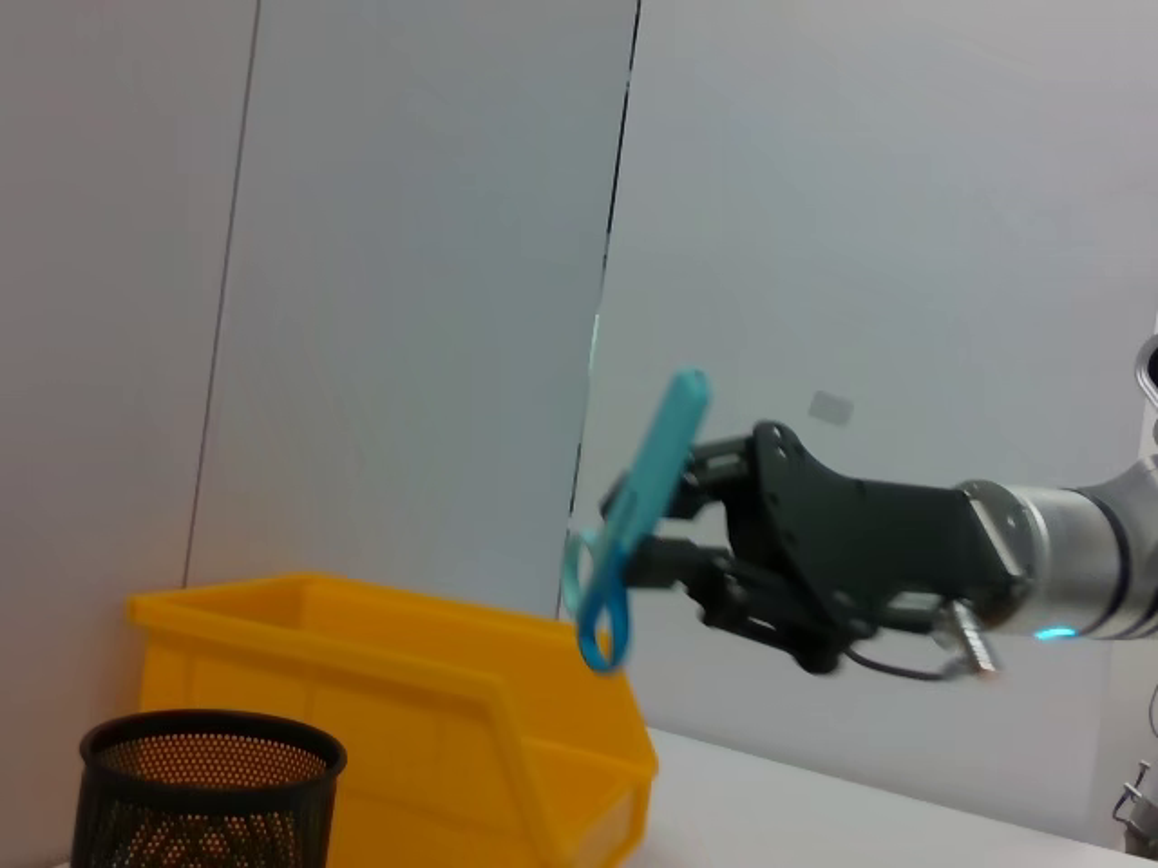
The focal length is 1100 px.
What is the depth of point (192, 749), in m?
0.393
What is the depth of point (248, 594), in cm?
56.3
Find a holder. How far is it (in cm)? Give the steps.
Location: (208, 796)
Edges: (80, 788), (335, 788)
Apparent size = 335 − 80 = 255 px
Real size ≈ 7.5 cm
Distance from the camera = focal length × real size ÷ apparent size = 1100 × 7.5 ÷ 255 = 32.4 cm
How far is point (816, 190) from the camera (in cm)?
83.2
